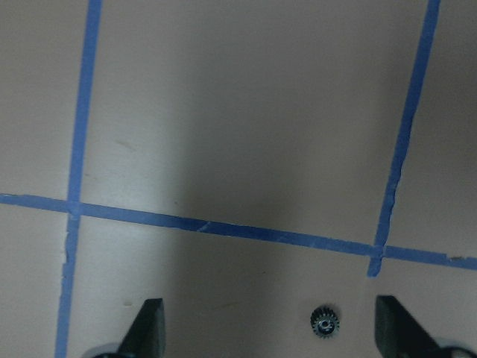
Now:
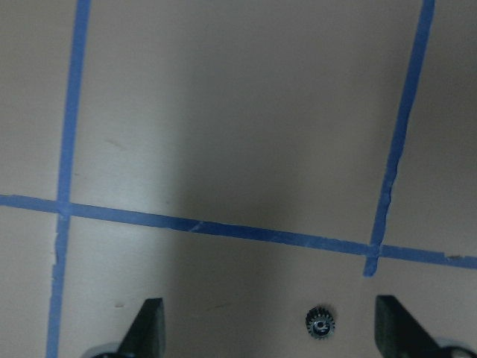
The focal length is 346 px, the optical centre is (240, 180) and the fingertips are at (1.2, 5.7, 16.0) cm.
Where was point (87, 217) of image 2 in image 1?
[97, 217]
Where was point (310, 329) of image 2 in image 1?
[315, 328]
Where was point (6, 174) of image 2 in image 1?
[18, 175]
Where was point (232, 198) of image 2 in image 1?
[239, 200]
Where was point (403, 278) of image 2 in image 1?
[406, 279]
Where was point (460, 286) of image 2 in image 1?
[462, 287]
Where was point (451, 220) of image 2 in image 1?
[452, 222]
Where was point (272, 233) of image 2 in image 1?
[278, 233]
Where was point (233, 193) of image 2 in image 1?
[240, 195]
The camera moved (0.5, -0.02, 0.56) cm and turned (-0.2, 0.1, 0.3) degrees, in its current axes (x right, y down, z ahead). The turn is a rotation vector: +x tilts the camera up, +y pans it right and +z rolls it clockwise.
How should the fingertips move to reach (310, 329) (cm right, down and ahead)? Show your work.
Match in image 1: (315, 328)
Lens distortion: small
With the camera's turn undone = (315, 328) rotated by (0.2, -0.1, -0.3) degrees = (315, 326)
Parallax in x = 315 − 310 = 5 px, too small to triangulate
Estimated depth ≈ 27.3 cm
Right of the camera = (x − centre x) × depth / focal length = (310 − 240) × 27.3 / 346 = 5.5 cm
Down from the camera = (y − centre y) × depth / focal length = (329 − 180) × 27.3 / 346 = 11.8 cm
Offset = (right, down, depth) − fingertips = (5.5, 11.8, 27.3) − (1.2, 5.7, 16.0) = (4.3, 6.1, 11.3) cm
Would closing now pinch that exact spot? no
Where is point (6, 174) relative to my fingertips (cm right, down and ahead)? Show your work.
Match in image 1: (18, 175)
Lens distortion: small
With the camera's turn undone = (18, 175) rotated by (0.2, -0.1, -0.3) degrees = (17, 175)
Parallax in x = 17 − 6 = 11 px
Pixels from centre = 17 − 240 = -223 px
Depth = (focal length × move right − pixels from centre × move ahead) / parallax = (346 × 0.5 − (-223) × 0.56) / 11 = (173 − (-124.88)) / 11 = 297.88 / 11 = 27.1 cm
Right of the camera = (x − centre x) × depth / focal length = (6 − 240) × 27.1 / 346 = -18.3 cm
Down from the camera = (y − centre y) × depth / focal length = (174 − 180) × 27.1 / 346 = -0.5 cm
Offset = (right, down, depth) − fingertips = (-18.3, -0.5, 27.1) − (1.2, 5.7, 16.0) = (-19.5, -6.2, 11.1) cm
Would closing now pinch that exact spot? no
